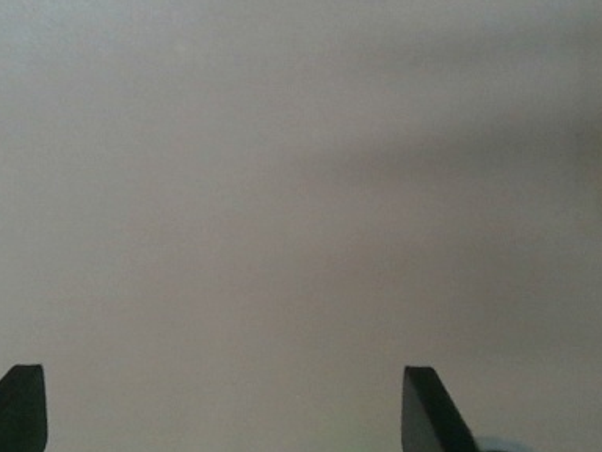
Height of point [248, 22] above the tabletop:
0.00 m
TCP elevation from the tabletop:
0.44 m
